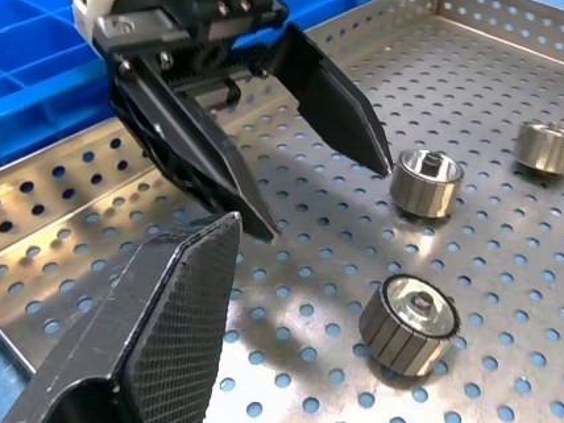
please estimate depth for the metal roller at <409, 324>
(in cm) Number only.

18.9

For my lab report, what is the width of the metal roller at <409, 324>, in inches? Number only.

1.3

